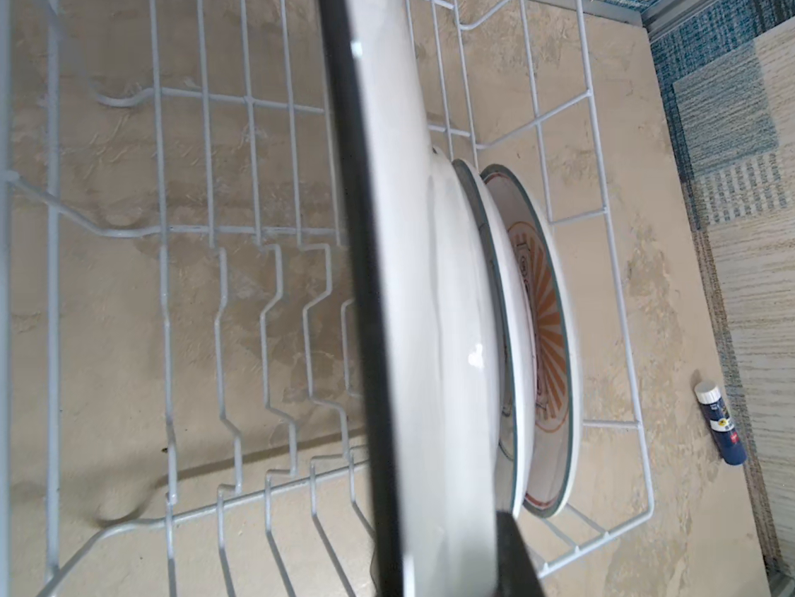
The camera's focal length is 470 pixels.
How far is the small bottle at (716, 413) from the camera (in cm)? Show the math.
Actual span ≈ 10.3 cm
Edges: (703, 382), (738, 466)
Span in the image = √((738 - 703)² + (466 - 382)²) = 91 px
Depth = focal length × actual span / span in the image = 470 × 10.3 / 91 = 53.2 cm
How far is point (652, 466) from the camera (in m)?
0.507
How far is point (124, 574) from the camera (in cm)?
25.5
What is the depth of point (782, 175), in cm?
58.0
